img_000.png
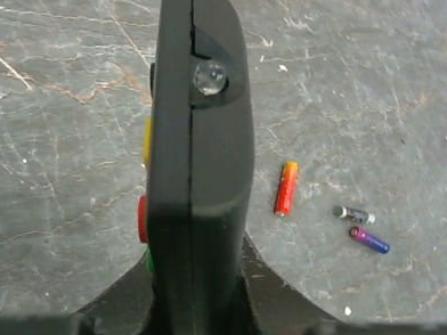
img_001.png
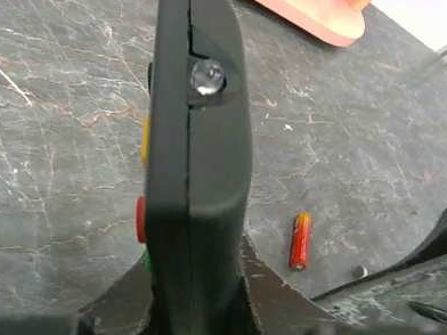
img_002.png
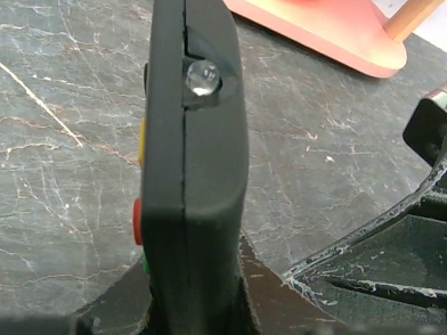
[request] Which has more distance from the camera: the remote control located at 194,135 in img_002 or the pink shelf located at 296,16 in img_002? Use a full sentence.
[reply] Depth comparison of the pink shelf located at 296,16 in img_002 and the remote control located at 194,135 in img_002: the farther is the pink shelf.
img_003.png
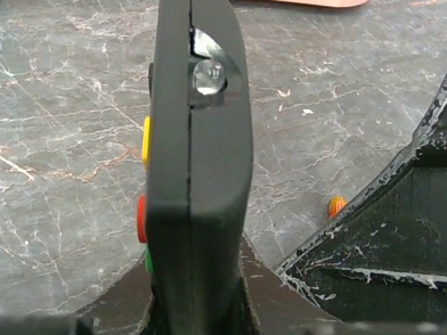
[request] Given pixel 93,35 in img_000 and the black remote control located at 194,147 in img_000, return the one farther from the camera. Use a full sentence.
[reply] Of pixel 93,35 in img_000 and the black remote control located at 194,147 in img_000, the more remote from the camera is pixel 93,35 in img_000.
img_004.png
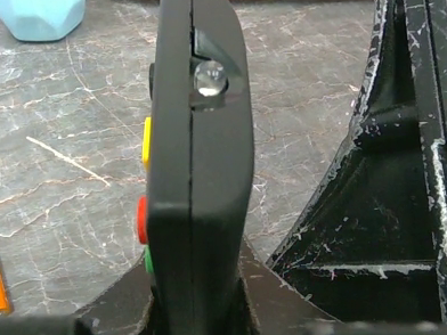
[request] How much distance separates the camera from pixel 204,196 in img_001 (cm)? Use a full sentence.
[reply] The range from the camera to pixel 204,196 in img_001 is 5.5 cm.
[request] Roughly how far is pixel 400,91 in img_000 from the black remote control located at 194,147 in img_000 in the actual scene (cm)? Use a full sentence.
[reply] The distance from pixel 400,91 in img_000 to the black remote control located at 194,147 in img_000 is 48.5 cm.
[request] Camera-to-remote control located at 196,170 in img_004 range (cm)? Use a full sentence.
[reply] From the lens, the remote control located at 196,170 in img_004 is about 6.0 cm away.
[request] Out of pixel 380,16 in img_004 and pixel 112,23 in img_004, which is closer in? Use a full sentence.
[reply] From the camera's viewpoint, the closer of pixel 380,16 in img_004 and pixel 112,23 in img_004 is pixel 380,16 in img_004.
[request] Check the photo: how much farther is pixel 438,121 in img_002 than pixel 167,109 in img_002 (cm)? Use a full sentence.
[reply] Measured from the camera, pixel 438,121 in img_002 sits behind pixel 167,109 in img_002 by 17.3 cm.
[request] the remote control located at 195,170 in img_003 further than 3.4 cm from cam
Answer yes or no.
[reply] yes
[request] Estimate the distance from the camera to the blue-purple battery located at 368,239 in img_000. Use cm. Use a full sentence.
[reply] The range from the camera to the blue-purple battery located at 368,239 in img_000 is 37.3 cm.
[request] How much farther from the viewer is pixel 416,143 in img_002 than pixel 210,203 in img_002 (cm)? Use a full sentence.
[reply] Measured from the camera, pixel 416,143 in img_002 sits behind pixel 210,203 in img_002 by 20.1 cm.
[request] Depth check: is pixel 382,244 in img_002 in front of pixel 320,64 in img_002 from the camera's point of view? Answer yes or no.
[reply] yes
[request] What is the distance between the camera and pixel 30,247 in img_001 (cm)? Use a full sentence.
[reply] The distance from the camera to pixel 30,247 in img_001 is 19.0 cm.
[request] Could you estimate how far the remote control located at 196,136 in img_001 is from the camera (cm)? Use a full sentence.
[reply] The remote control located at 196,136 in img_001 has a depth from the camera of 5.9 cm.
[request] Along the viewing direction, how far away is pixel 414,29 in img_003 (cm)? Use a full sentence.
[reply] From where the picture was taken, pixel 414,29 in img_003 is about 49.7 cm away.
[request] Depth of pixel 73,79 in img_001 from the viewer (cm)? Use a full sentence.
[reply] The camera sees pixel 73,79 in img_001 at a depth of 25.3 cm.
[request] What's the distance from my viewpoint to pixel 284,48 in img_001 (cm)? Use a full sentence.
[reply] From where the picture was taken, pixel 284,48 in img_001 is about 43.9 cm away.
